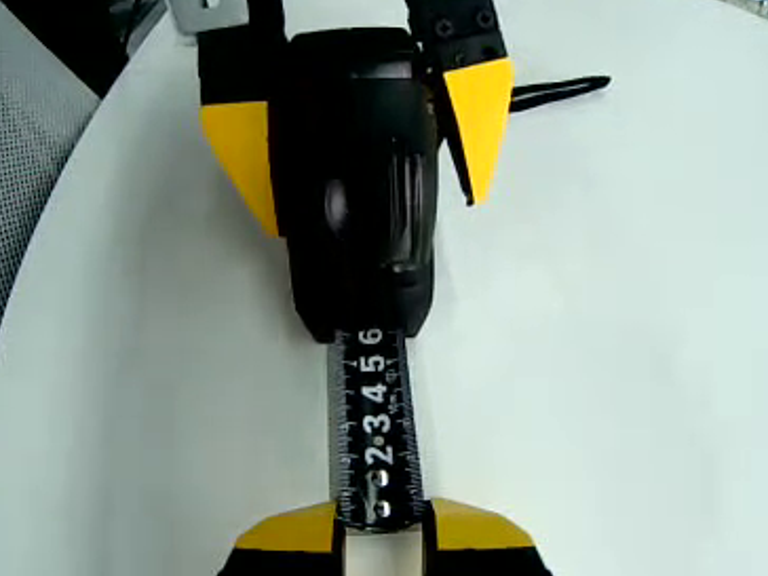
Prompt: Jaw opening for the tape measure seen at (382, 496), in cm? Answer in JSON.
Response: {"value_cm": 2.3}

